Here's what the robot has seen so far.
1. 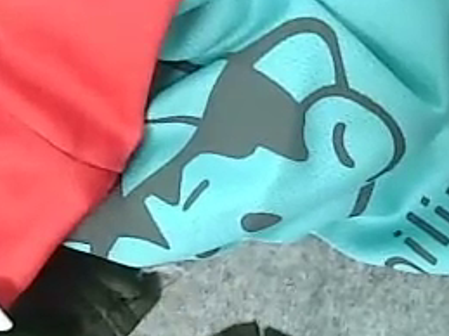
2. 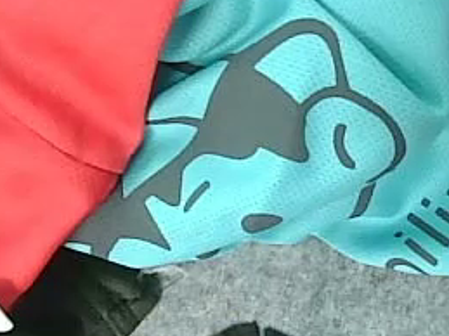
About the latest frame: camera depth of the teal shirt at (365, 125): 17.9cm
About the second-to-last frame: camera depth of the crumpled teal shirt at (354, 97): 17.7cm
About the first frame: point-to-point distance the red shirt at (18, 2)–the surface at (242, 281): 10.6cm
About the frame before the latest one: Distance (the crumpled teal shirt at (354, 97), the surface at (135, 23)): 5.1cm
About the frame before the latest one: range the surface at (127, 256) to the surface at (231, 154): 4.2cm
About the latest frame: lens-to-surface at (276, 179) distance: 18.7cm
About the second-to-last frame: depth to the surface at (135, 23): 17.7cm
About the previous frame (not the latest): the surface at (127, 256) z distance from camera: 20.8cm
